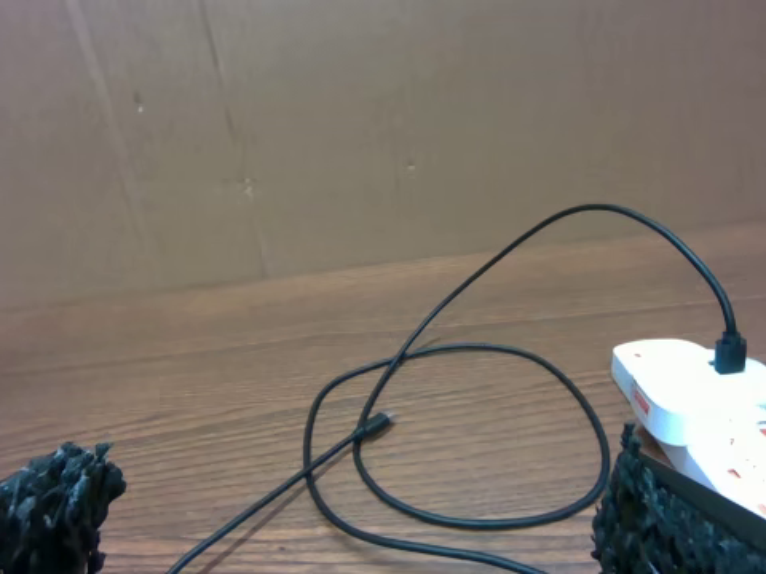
[INFO] the socket near (699, 405) lateral displacement: right: 177 mm
